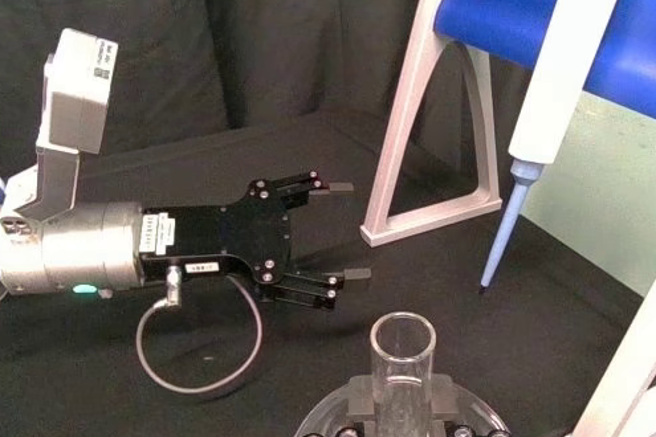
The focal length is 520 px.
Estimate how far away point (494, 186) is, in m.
0.573
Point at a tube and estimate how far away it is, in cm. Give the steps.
Position in the image: (402, 335)
Opposite edges: (374, 404), (431, 404)
Size in pixels = 431 - 374 = 57 px
Real size ≈ 1.6 cm
Distance from the camera = focal length · real size / size in pixels = 520 · 1.6 / 57 = 14.6 cm
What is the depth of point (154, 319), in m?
0.438
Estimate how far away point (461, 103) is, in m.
0.868
